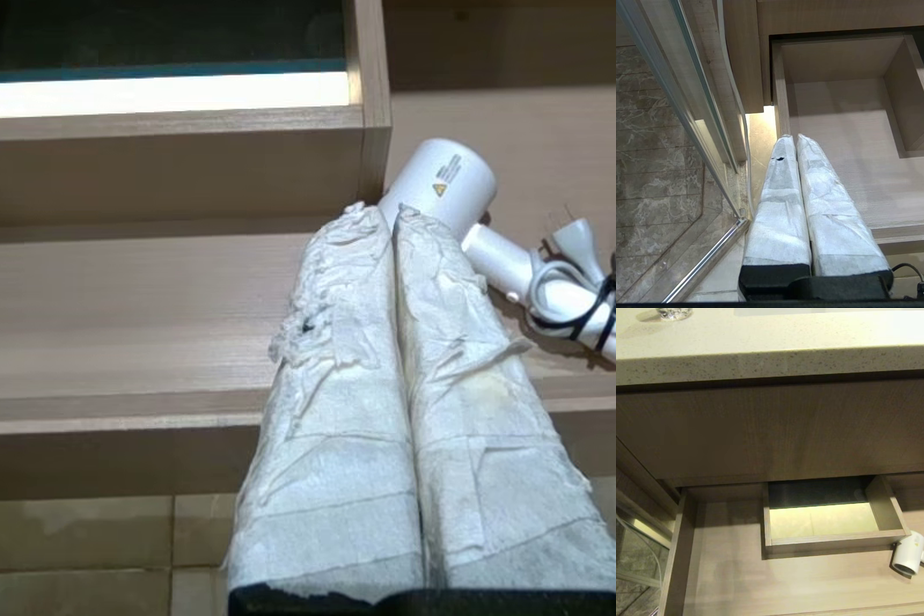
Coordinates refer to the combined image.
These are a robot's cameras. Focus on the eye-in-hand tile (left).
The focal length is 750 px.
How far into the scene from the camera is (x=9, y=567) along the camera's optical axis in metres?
0.688

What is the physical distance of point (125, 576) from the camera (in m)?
0.687

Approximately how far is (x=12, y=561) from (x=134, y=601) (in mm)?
118

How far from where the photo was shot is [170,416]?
309 millimetres

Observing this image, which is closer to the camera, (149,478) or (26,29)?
(149,478)

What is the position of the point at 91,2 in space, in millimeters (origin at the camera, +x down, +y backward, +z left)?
(-279, -677, 197)

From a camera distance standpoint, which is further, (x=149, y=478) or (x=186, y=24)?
(x=186, y=24)

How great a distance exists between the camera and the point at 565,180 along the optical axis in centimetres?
55.8

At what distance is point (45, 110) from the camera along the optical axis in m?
0.631

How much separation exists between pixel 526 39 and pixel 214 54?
0.267 m

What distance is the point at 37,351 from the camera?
524 mm

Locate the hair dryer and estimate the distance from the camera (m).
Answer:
(442, 183), 0.485 m

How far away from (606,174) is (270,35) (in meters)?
0.313

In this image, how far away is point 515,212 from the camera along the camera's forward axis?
55.1cm

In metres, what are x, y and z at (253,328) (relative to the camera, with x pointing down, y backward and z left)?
(0.014, -0.527, 0.038)

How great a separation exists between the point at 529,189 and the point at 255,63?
264 millimetres

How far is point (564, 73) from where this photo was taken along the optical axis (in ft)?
1.940

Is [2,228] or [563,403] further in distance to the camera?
[2,228]
